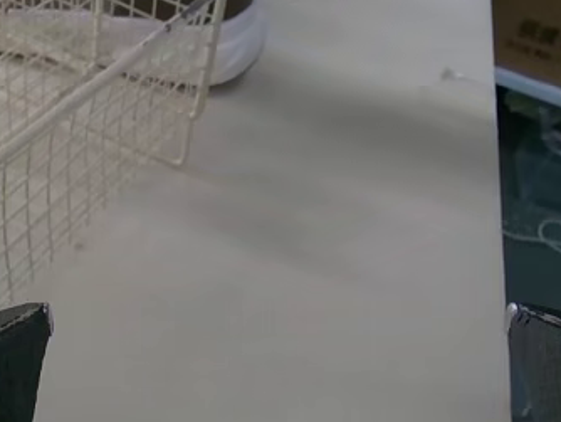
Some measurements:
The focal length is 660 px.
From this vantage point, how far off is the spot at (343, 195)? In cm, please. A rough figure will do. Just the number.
39
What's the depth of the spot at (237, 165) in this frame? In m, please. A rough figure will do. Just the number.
0.38
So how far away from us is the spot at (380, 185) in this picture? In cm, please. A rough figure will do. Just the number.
40
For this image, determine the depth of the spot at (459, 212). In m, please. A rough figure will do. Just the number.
0.40
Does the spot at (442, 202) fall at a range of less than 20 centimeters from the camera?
No.
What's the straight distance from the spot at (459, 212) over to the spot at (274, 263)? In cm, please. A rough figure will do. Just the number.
13
